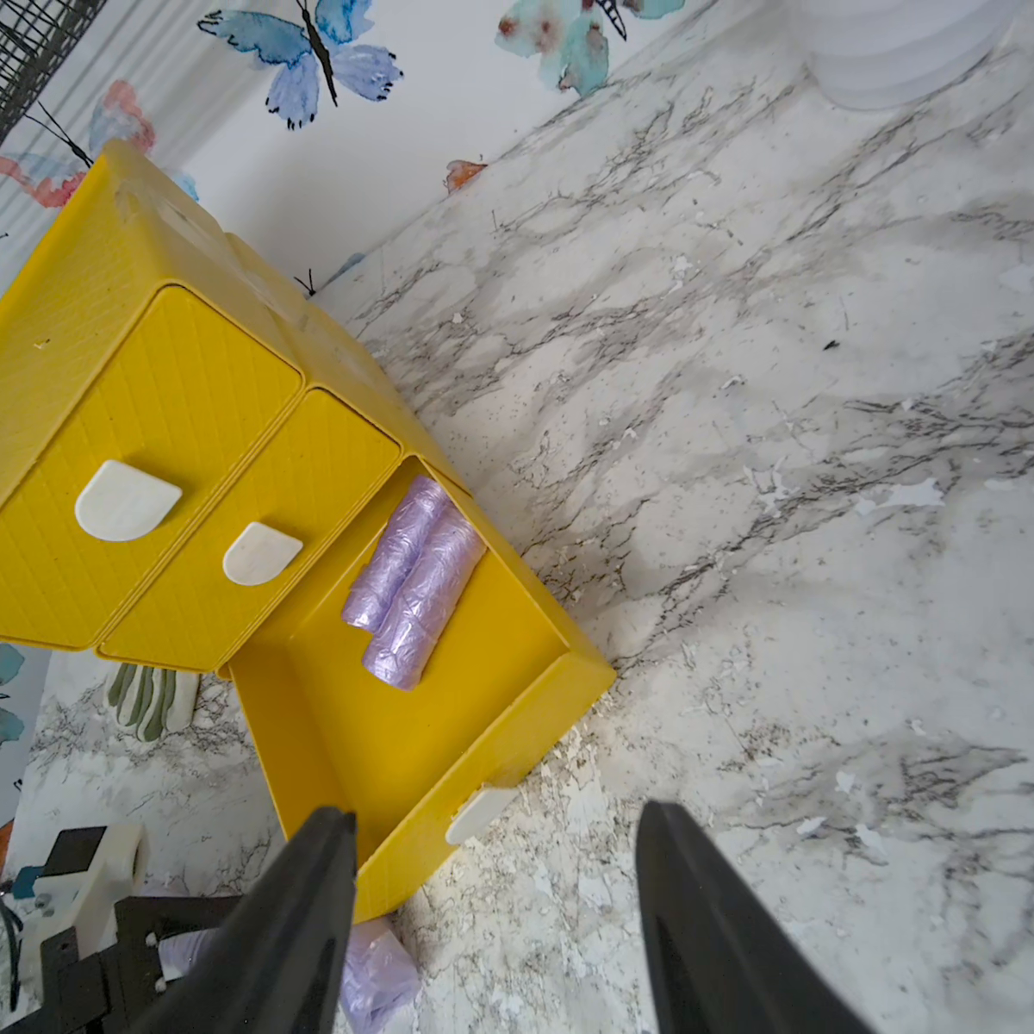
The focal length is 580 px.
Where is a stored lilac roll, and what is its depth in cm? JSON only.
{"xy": [409, 526], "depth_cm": 36.7}
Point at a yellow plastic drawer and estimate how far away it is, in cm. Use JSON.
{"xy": [191, 389], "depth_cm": 24.7}
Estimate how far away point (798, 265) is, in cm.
32.5
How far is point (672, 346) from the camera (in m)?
0.35
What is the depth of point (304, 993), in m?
0.07
